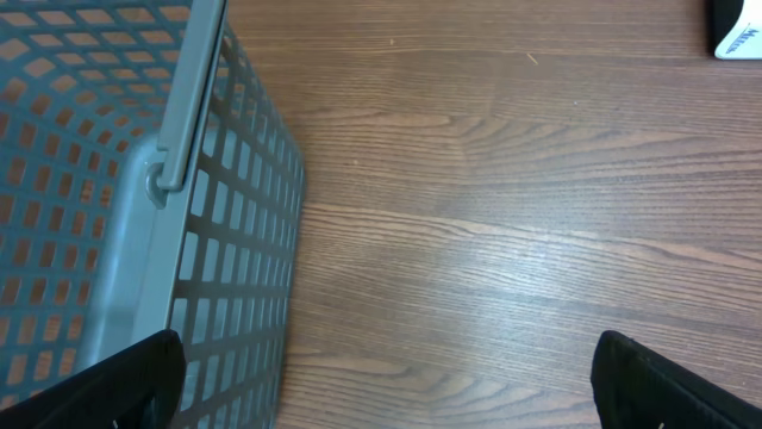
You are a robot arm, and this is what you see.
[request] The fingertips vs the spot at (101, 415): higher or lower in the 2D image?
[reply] higher
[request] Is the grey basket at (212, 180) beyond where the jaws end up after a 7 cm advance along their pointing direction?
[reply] yes
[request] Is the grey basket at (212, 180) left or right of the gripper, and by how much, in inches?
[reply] 4.3 to the left
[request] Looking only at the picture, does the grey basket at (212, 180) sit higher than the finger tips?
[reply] yes
